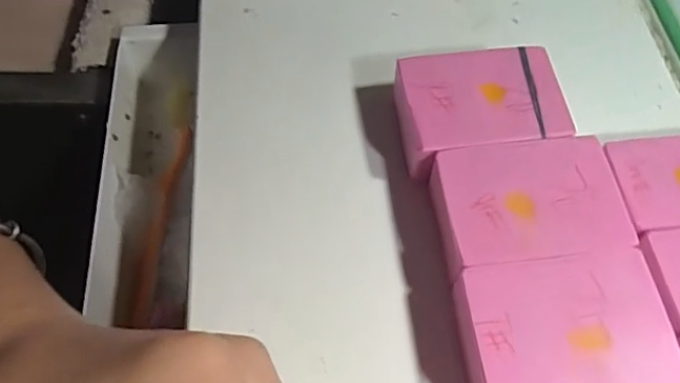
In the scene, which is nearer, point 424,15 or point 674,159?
point 674,159

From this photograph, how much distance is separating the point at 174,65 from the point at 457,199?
0.243m

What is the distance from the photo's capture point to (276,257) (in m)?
0.266

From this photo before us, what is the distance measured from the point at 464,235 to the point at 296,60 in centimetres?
14.2

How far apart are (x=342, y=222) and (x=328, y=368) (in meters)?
0.066

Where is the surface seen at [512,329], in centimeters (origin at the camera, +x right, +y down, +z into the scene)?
(6.3, 5.0, 21.1)

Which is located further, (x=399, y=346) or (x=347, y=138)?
(x=347, y=138)

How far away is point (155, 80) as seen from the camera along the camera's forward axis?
1.329 feet

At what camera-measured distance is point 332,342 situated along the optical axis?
24.1cm

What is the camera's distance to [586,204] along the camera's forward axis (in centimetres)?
23.4

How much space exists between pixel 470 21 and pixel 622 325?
0.611ft

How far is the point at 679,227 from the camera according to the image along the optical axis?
0.802 ft

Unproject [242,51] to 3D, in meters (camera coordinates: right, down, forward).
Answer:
(-0.054, -0.078, 0.321)

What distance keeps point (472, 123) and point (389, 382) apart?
11.2 cm

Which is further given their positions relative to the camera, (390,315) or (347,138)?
(347,138)

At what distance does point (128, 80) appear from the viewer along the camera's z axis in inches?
15.04

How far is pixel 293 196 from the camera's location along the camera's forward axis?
11.06 inches

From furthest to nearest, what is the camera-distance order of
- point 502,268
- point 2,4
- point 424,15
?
point 2,4
point 424,15
point 502,268

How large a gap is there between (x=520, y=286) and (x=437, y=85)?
0.096 m

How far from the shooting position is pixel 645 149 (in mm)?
262

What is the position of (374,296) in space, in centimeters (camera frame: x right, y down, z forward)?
(1.5, 4.4, 25.1)

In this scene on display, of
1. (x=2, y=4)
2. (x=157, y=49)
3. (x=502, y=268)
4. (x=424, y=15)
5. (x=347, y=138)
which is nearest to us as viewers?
(x=502, y=268)

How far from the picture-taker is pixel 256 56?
320mm
